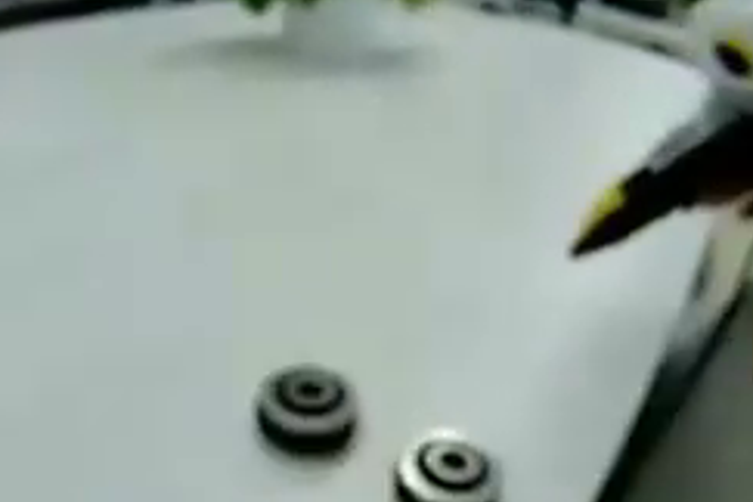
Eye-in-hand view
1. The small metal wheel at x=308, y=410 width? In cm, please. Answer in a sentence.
Width-wise, the small metal wheel at x=308, y=410 comes in at 4.0 cm.
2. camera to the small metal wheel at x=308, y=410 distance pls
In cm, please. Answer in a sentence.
The estimated depth of the small metal wheel at x=308, y=410 from the camera is 26.9 cm.
